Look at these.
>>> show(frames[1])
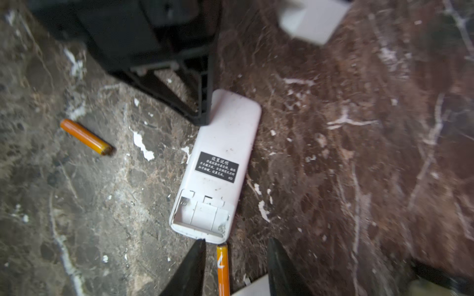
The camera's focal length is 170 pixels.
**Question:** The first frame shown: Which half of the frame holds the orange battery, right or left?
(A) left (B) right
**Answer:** A

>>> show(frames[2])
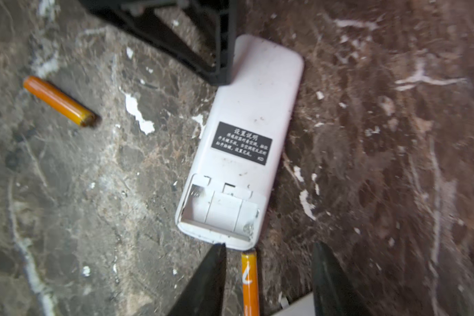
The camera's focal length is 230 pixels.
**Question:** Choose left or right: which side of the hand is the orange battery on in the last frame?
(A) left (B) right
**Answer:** A

